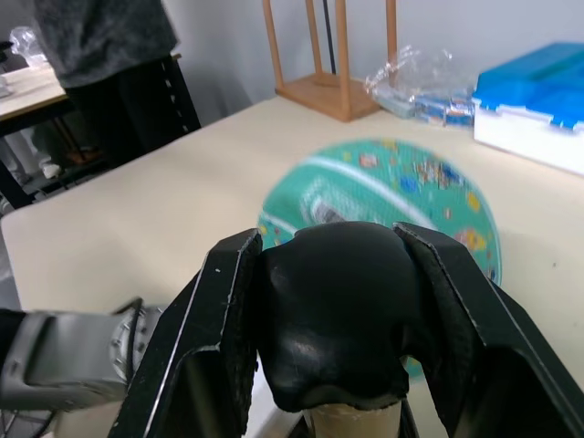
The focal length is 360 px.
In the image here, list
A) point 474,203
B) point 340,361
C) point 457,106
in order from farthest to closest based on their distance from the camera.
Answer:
point 457,106 → point 474,203 → point 340,361

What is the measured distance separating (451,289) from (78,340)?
0.845 feet

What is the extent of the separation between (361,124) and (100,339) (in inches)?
21.25

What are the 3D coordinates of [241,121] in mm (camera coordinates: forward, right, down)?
(792, -115, -209)

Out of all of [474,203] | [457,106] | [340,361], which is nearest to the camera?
[340,361]

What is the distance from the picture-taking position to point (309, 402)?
6.3 centimetres

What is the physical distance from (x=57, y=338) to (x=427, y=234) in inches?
10.18

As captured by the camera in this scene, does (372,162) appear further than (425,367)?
Yes

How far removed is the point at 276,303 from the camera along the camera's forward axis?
2.84 inches

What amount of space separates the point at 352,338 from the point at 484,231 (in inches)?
7.43

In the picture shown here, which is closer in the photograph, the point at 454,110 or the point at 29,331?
the point at 29,331

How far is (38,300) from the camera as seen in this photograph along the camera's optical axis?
16.90 inches

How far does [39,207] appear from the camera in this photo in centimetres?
66.1

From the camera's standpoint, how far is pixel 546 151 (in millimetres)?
437

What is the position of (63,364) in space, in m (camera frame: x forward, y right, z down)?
(0.233, -0.152, 0.099)

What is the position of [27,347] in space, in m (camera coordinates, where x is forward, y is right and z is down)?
(0.230, -0.173, 0.086)

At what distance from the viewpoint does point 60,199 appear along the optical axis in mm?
673

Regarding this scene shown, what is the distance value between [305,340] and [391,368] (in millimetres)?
16

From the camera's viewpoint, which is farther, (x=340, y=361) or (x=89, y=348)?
(x=89, y=348)

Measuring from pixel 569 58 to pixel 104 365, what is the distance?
0.628 meters

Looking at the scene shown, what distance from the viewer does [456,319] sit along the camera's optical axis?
0.207 feet

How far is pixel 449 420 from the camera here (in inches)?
2.64

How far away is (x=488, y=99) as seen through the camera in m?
0.475
